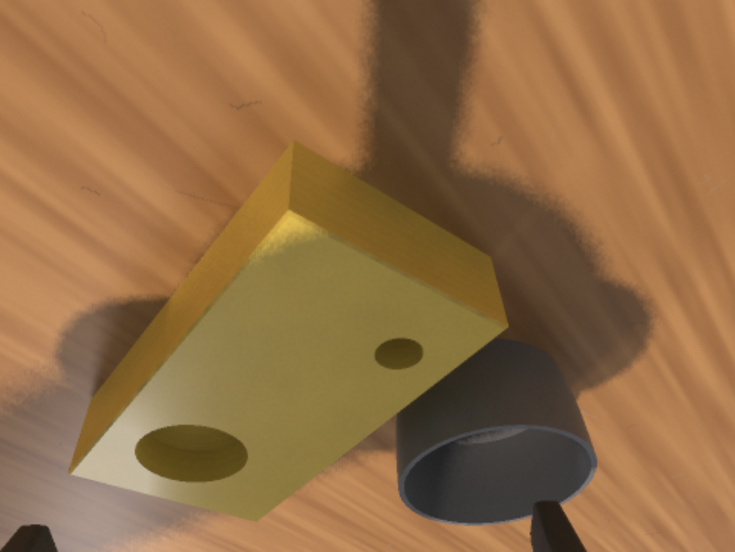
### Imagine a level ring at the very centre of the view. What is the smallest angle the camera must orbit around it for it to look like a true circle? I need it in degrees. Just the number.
44

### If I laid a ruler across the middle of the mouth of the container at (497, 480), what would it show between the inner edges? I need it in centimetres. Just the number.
4.1

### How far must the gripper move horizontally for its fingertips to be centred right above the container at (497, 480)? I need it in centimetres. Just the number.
4.5

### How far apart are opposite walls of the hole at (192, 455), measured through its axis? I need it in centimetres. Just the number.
2.2

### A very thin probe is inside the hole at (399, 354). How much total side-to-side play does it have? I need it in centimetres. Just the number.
0.9

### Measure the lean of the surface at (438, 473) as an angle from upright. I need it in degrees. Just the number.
4

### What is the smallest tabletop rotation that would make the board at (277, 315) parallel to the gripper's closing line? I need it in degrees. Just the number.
51

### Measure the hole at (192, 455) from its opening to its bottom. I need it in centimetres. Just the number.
0.8

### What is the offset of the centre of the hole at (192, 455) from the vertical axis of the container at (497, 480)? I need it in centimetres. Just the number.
6.4

